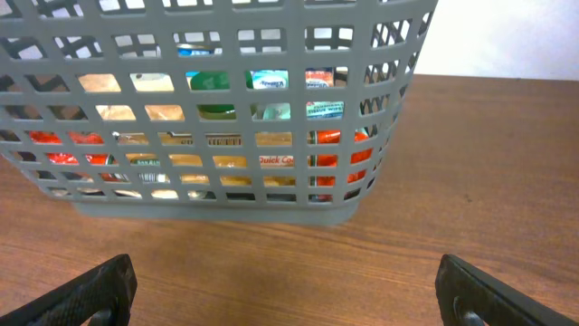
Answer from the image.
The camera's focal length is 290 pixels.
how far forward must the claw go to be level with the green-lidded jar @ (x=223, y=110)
13.2 cm
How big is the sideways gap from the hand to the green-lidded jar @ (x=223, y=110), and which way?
left 4.5 cm
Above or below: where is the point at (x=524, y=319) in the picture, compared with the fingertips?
below
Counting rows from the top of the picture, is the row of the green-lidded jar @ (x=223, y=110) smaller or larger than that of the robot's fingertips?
smaller
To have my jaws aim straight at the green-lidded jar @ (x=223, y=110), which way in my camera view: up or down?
up
